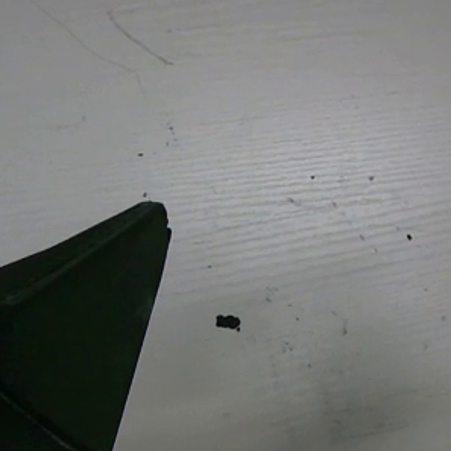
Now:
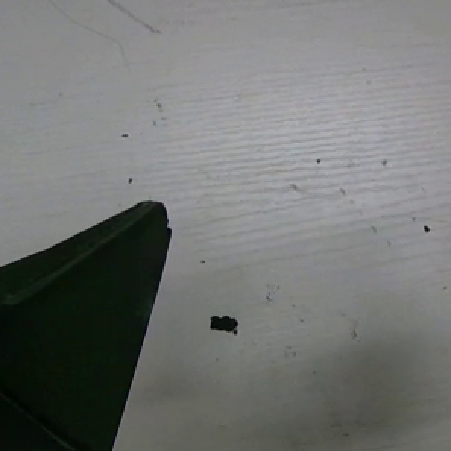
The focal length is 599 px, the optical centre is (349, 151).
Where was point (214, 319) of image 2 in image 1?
[220, 318]
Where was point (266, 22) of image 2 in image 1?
[266, 54]
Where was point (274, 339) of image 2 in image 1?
[272, 336]
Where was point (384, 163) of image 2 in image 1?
[371, 178]
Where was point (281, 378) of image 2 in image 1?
[279, 371]
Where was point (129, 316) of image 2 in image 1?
on the gripper
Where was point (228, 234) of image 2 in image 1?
[232, 242]
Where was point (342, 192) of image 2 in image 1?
[333, 204]
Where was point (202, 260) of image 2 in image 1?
[209, 265]
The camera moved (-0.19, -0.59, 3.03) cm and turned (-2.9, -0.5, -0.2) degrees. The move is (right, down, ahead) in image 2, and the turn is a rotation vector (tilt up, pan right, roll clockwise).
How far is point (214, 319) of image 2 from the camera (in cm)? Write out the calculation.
In image 1: (220, 318)
Lens distortion: small
Corrected for the turn = (220, 318) rotated by (2.9, 0.5, 0.2) degrees = (227, 285)
Parallax in y = 285 - 319 = -34 px
Pixels from centre = 285 - 151 = 134 px
Depth = (focal length · move down - pixels from centre · move ahead) / parallax = (599 · (-0.59) - 134 · 3.03) / (-34) = (-353.41 - 406.02) / (-34) = -759.43 / (-34) = 22.3 cm
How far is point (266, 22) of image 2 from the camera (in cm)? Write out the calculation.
In image 1: (266, 54)
Lens distortion: small
Corrected for the turn = (266, 54) rotated by (2.9, 0.5, 0.2) degrees = (271, 22)
Parallax in x = 271 - 266 = 5 px, too small to triangulate
Depth ≈ 24.9 cm
